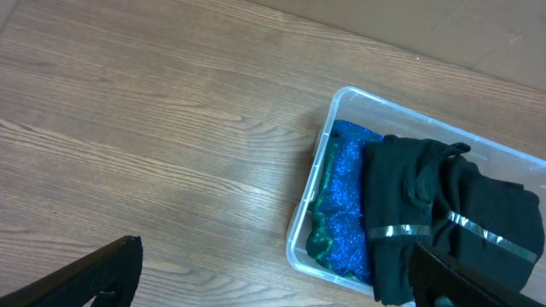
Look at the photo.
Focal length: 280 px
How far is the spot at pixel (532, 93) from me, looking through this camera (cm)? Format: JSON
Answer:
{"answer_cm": 63}
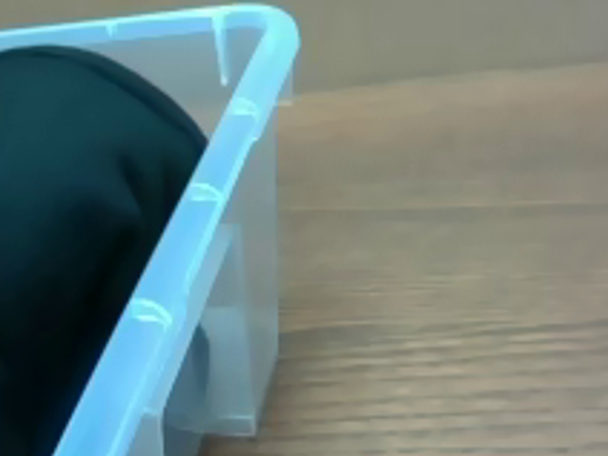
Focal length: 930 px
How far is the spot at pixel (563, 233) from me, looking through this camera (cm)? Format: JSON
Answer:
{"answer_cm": 46}
